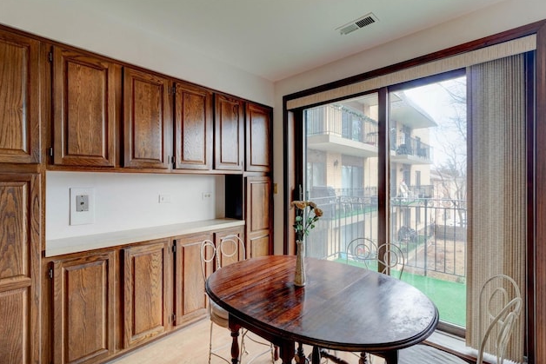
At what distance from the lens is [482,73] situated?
200cm

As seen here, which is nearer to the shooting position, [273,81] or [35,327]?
[35,327]

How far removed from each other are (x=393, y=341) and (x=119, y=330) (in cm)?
206

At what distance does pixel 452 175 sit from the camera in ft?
7.46

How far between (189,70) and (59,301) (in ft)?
7.03

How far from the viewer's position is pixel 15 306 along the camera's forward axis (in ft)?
5.60

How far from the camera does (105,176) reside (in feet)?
7.90

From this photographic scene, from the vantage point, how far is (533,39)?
179 centimetres

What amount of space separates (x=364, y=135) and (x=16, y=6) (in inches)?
112

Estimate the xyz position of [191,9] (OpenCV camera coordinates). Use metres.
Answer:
(-0.61, -1.30, 2.05)

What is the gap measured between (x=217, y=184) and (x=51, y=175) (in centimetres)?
159

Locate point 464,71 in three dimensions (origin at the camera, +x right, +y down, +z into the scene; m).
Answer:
(1.51, -0.87, 2.13)

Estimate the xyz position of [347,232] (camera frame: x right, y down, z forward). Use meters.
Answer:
(0.85, 0.57, 3.10)

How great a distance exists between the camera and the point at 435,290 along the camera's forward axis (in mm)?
2490

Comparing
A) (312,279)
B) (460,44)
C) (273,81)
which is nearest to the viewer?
(312,279)

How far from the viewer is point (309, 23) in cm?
222

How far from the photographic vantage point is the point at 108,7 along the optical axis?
2.02m

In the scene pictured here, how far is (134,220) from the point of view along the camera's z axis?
2590mm

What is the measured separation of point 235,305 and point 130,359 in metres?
1.44

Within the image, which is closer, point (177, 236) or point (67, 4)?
point (67, 4)

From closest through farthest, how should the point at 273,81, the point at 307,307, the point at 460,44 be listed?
the point at 307,307 → the point at 460,44 → the point at 273,81

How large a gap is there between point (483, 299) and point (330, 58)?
250 cm

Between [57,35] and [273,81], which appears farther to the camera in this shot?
[273,81]
